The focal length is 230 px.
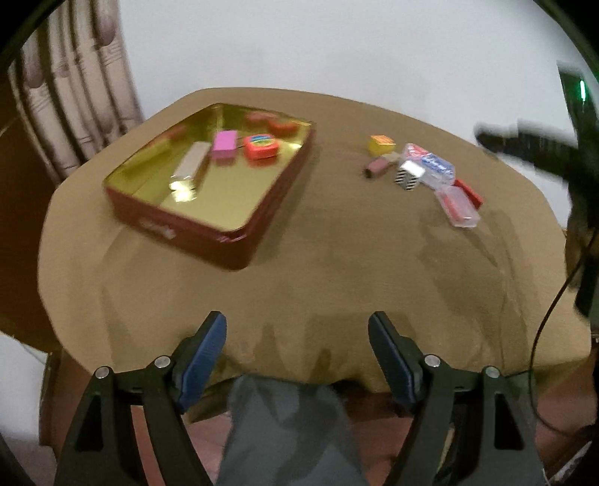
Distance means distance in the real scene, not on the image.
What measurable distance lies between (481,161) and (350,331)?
0.559 meters

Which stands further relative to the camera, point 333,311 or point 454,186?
point 454,186

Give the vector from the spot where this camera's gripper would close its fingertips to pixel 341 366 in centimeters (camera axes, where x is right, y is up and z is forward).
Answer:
(3.4, -5.4, 3.4)

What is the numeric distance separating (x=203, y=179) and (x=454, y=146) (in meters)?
0.549

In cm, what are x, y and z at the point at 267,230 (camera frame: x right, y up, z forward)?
(-3.2, 2.4, 23.2)

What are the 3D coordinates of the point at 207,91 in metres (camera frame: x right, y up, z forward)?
(-0.266, 0.472, 0.508)

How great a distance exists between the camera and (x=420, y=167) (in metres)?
0.284

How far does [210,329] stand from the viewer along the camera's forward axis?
0.088 metres

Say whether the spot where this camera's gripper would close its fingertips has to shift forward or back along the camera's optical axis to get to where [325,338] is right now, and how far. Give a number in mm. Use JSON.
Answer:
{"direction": "forward", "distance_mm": 46}

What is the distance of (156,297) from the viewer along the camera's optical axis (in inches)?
6.82

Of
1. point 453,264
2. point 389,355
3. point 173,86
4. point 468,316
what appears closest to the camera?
point 389,355

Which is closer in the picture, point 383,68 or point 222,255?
point 222,255

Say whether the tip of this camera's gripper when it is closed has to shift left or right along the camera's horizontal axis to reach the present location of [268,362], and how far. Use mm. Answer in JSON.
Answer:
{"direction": "left", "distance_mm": 23}

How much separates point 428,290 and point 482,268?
108mm

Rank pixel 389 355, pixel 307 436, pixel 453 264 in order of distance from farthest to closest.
pixel 453 264
pixel 307 436
pixel 389 355

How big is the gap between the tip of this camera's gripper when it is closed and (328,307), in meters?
0.068

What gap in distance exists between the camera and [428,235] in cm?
24.8

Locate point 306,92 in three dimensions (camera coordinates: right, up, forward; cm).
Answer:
(1.9, 42.9, 50.2)

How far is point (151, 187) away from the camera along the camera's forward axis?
0.240 m

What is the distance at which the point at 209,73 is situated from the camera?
482 mm

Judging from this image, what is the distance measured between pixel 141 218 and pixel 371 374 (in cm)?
24.6

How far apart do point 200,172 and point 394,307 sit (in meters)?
0.269

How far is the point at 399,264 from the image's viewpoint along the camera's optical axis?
0.222 meters

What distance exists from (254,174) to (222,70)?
490mm

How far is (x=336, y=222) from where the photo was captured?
246 mm

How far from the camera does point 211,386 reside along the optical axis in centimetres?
14.8

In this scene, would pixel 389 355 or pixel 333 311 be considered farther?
pixel 333 311
